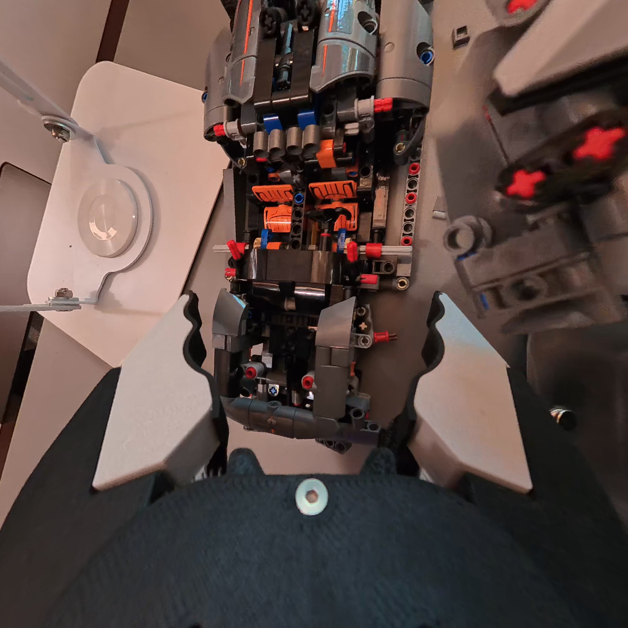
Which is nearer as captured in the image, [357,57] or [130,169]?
[357,57]

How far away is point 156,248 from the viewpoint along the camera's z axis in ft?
0.678

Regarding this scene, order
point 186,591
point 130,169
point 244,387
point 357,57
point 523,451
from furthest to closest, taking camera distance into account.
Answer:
point 130,169
point 244,387
point 357,57
point 523,451
point 186,591

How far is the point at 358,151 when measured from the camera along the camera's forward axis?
0.136 metres

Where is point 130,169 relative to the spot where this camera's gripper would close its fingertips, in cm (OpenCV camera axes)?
(-14.6, -10.0, 5.9)

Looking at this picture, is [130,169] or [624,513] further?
[130,169]

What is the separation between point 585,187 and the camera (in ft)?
0.134

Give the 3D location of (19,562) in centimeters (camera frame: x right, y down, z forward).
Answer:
(-5.0, 4.2, 4.5)

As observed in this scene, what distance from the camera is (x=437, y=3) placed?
0.482 ft

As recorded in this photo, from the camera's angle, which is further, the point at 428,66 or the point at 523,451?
the point at 428,66

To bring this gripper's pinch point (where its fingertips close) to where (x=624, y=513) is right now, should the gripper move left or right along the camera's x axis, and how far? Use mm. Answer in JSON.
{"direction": "right", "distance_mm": 140}

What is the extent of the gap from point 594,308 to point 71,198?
0.337 m

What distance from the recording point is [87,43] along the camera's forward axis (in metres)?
0.223

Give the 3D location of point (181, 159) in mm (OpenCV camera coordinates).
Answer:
(-99, -115, 197)

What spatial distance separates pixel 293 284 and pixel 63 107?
0.288 meters

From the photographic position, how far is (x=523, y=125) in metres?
0.047

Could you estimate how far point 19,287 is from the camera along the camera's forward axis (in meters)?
0.261

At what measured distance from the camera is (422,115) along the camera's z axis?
123mm

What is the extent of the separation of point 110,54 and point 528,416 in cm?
35.9

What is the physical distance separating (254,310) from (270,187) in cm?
6.9

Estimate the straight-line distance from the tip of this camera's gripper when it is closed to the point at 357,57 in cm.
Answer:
10.0

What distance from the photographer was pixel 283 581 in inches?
1.57

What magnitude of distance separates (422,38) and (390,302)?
4.71 inches

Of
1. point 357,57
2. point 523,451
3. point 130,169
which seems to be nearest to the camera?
point 523,451

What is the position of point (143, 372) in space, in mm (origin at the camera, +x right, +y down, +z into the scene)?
(-52, 18, 80)

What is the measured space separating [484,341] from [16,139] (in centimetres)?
42.3

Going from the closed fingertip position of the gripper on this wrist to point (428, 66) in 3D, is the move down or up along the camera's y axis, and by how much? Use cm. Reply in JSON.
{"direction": "up", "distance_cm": 9.1}
